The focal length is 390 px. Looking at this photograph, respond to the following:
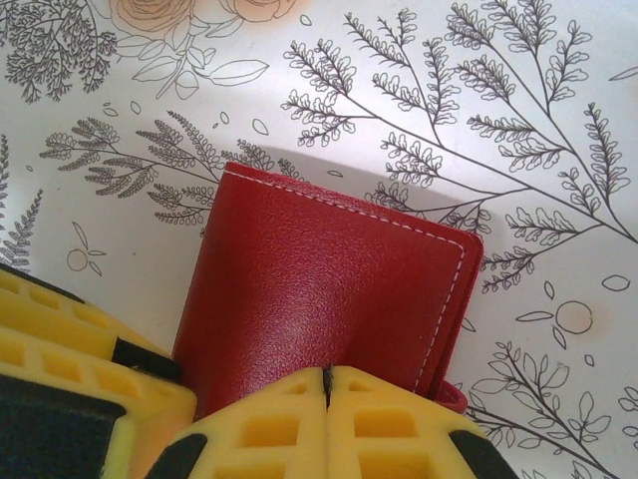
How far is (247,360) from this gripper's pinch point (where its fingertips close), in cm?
2.8

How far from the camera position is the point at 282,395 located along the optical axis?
7.6 centimetres

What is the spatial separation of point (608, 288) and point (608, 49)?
6.5cm

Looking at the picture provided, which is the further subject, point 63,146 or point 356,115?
point 63,146

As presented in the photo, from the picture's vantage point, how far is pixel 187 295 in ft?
0.400

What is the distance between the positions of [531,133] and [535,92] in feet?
0.038

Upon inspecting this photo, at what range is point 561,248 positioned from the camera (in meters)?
0.106

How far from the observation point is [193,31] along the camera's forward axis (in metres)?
0.132

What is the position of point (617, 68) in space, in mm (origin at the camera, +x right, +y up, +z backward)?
(80, 46, -105)

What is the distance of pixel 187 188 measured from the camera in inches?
5.13

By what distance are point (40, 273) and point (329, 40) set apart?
132 millimetres

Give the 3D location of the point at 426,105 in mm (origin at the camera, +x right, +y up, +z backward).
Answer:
(31, 40, -115)

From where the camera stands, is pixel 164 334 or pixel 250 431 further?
pixel 164 334

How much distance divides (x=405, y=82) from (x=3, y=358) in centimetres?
11.7

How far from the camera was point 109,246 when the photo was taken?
13.6 centimetres

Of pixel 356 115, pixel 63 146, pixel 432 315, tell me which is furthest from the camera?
pixel 63 146

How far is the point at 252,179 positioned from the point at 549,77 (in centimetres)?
8.8

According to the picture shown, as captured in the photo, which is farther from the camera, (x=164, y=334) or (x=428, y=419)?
(x=164, y=334)

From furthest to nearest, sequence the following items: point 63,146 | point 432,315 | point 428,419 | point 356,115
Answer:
1. point 63,146
2. point 356,115
3. point 432,315
4. point 428,419

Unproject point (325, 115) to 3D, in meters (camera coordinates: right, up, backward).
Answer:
(0.001, 0.039, -0.121)

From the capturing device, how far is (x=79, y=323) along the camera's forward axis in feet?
0.338

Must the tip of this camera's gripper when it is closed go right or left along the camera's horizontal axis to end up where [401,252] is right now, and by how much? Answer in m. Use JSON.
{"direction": "right", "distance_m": 0.019}

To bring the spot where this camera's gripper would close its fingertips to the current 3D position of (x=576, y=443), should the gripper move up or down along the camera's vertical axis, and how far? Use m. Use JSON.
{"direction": "down", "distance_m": 0.019}

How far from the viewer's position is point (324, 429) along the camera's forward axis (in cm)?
6.4

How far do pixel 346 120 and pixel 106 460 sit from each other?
10.2 cm

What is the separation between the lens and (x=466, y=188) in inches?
4.40

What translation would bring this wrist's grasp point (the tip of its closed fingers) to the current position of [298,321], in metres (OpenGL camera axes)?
(-0.008, 0.013, -0.013)
